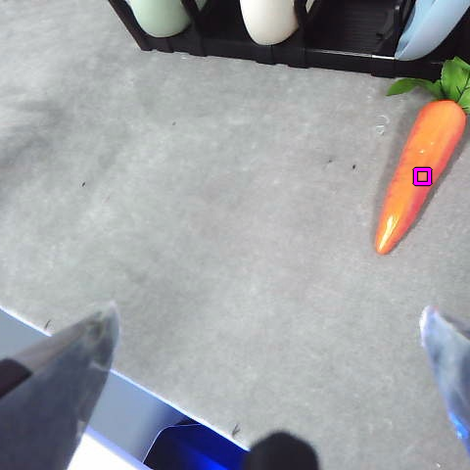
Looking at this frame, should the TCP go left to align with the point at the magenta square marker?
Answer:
no
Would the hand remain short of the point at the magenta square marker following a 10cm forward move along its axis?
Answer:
yes
